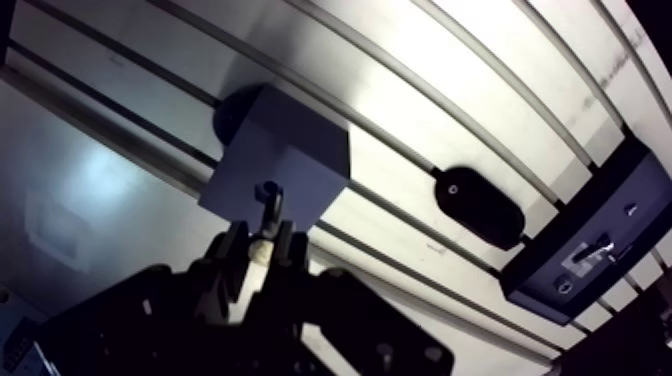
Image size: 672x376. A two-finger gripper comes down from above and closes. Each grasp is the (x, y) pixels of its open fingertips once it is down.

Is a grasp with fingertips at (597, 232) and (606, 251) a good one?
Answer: Yes

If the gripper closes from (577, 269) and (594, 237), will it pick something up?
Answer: No

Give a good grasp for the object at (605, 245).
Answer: [[592, 232], [593, 262]]

